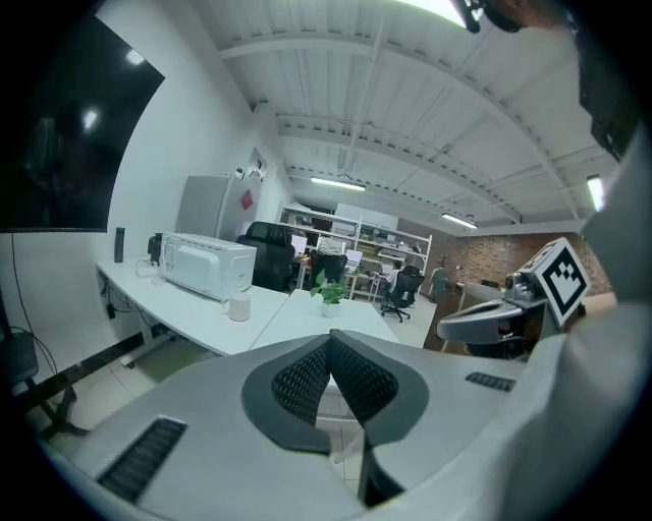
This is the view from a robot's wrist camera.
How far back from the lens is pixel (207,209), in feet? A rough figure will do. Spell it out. Three feet.
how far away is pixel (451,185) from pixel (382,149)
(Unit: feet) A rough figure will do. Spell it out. Six feet.
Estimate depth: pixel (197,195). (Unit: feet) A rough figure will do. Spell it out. Three feet.
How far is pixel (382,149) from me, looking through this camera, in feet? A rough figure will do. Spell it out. Seven feet.
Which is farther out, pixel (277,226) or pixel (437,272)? Pixel (437,272).
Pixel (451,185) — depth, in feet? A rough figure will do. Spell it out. Eight feet.
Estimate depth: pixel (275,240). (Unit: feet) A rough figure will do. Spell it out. Four feet.
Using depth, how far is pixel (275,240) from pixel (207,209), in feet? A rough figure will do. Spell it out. Two feet.
